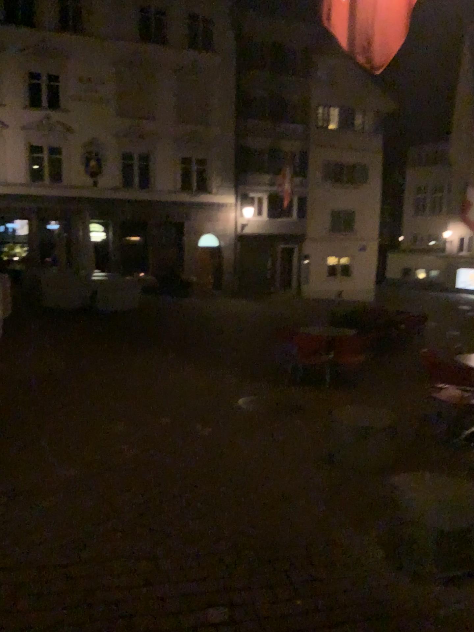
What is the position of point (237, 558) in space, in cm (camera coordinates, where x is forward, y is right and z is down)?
(278, 1, 131)

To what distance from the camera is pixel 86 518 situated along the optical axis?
306 centimetres

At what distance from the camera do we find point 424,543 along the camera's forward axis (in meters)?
2.70

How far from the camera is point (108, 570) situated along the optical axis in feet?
8.52

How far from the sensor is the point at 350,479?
12.7ft

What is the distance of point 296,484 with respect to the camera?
12.4 ft

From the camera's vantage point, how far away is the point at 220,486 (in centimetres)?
364

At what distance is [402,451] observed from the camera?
4328 millimetres

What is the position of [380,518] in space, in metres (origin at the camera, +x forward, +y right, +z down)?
(3.27, 0.89, 1.29)

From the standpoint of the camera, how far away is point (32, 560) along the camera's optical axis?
263 cm

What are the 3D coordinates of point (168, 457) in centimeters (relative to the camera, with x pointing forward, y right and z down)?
(411, -53, 115)

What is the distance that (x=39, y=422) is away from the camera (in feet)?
15.2

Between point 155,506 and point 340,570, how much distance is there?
118cm

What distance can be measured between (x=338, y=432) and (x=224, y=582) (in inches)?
102
